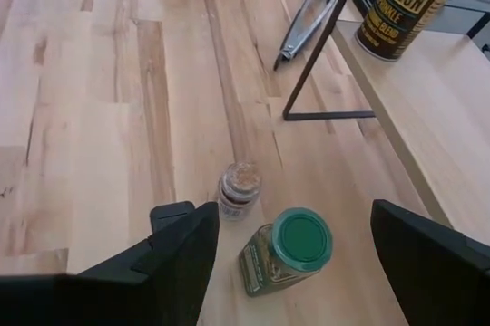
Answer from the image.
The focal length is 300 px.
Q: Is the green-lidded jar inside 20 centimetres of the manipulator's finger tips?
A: yes
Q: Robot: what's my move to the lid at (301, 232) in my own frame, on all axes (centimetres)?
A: 1.0 centimetres to the right, 5.7 centimetres down and 7.5 centimetres forward
